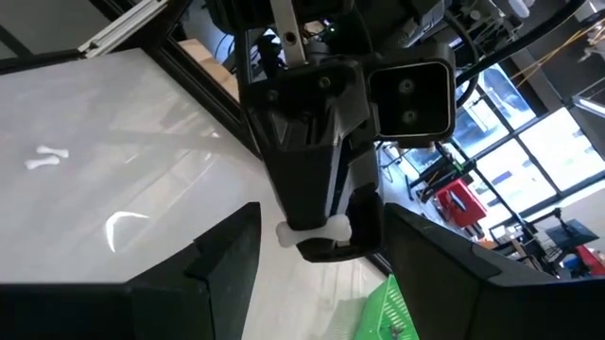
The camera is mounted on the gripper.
<question>Figure out whether the tiny white bone-shaped trinket seen at [319, 232] or the surface at [161, 227] is nearer the camera.</question>
<answer>The tiny white bone-shaped trinket seen at [319, 232], by the look of it.</answer>
<question>What's farther from the viewpoint: the surface at [444, 204] or the surface at [216, 228]?</question>
<answer>The surface at [444, 204] is deeper.</answer>
<question>Is the surface at [363, 289] less than 400 mm out from the lens? Write 1 for yes and 0 for no.</question>
<answer>0</answer>
<question>Checking: how far is the surface at [230, 18] from my camera right now (millimeters)?</question>
<answer>147 mm.</answer>
